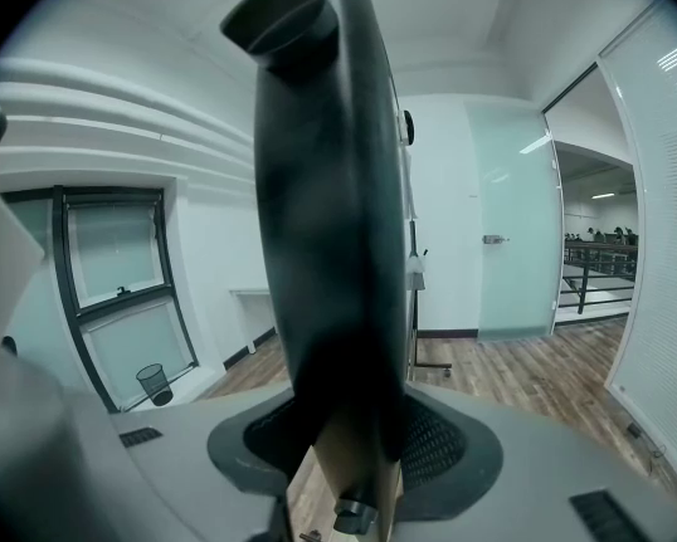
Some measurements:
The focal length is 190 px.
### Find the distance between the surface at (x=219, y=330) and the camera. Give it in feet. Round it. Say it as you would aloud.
five feet

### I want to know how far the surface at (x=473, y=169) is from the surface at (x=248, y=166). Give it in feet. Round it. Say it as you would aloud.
eight feet

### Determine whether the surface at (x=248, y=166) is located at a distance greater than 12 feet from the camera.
no

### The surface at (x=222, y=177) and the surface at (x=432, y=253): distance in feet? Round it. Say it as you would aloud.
seven feet

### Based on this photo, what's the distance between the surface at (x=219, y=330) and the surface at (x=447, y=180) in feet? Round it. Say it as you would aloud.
eight feet

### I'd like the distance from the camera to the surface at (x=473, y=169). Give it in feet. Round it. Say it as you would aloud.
five feet

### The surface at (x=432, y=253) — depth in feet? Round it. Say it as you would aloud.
five feet

